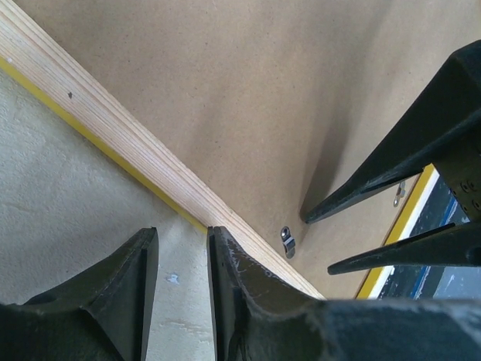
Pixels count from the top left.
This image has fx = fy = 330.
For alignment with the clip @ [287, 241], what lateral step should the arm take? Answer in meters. Right: 0.060 meters.
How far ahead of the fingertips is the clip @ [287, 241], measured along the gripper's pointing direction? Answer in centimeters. 2.7 centimeters.
